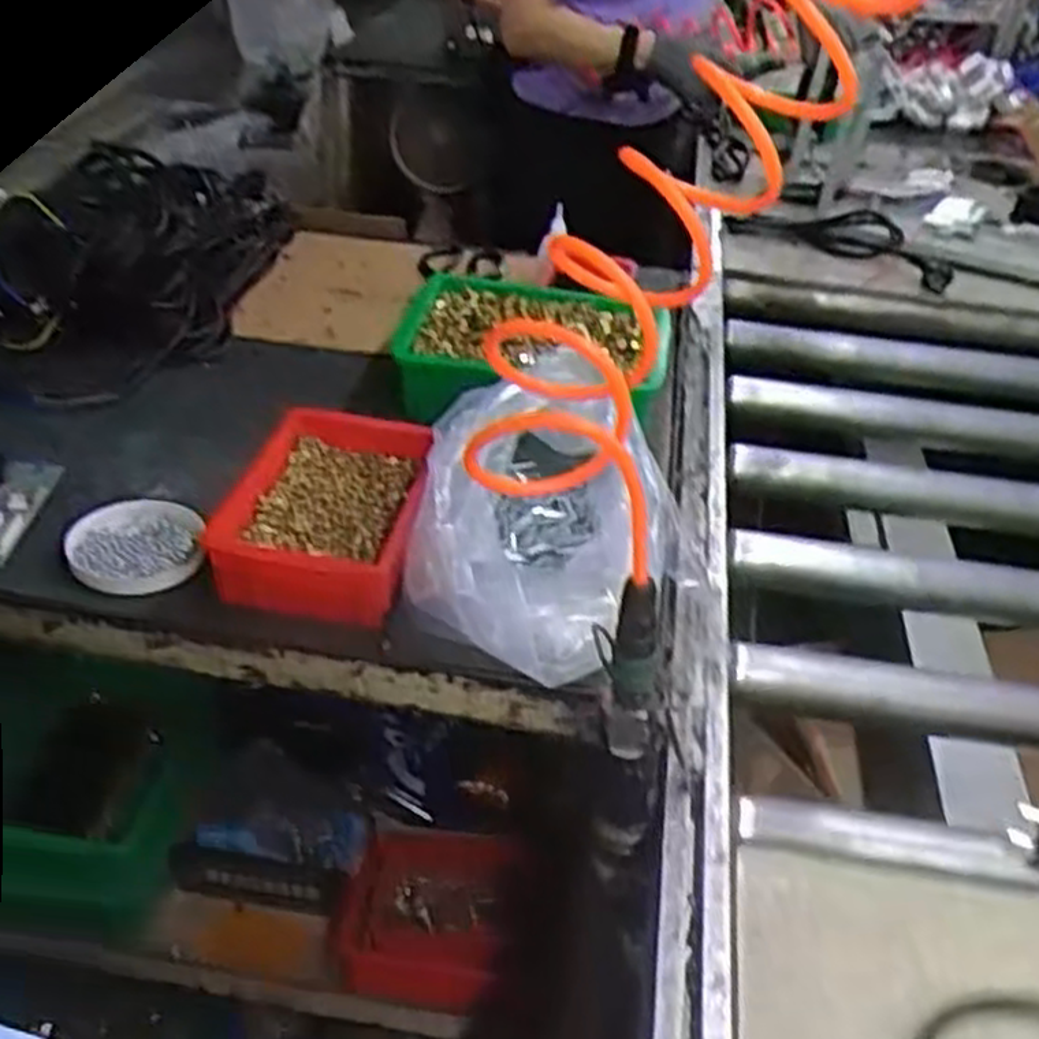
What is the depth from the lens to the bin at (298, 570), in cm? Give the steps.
Edge pixels: (334, 409), (292, 616)
Real span parallel to the image plane ≈ 16.3 cm
Span in the image = √((334 - 292)² + (616 - 409)²) = 211 px
Focal length ≈ 1050 px
Depth = focal length × real span / span in the image = 1050 × 16.3 / 211 = 81.1 cm
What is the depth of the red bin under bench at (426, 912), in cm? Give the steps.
Edge pixels: (331, 921), (502, 921)
Real span parallel to the image plane ≈ 15.8 cm
Span in the image = 502 - 331 = 171 px
Depth = focal length × real span / span in the image = 1050 × 15.8 / 171 = 97.0 cm
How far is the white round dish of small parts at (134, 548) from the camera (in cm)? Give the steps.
Edge pixels: (62, 548), (203, 548)
Real span parallel to the image plane ≈ 10.8 cm
Span in the image = 203 - 62 = 141 px
Depth = focal length × real span / span in the image = 1050 × 10.8 / 141 = 80.4 cm
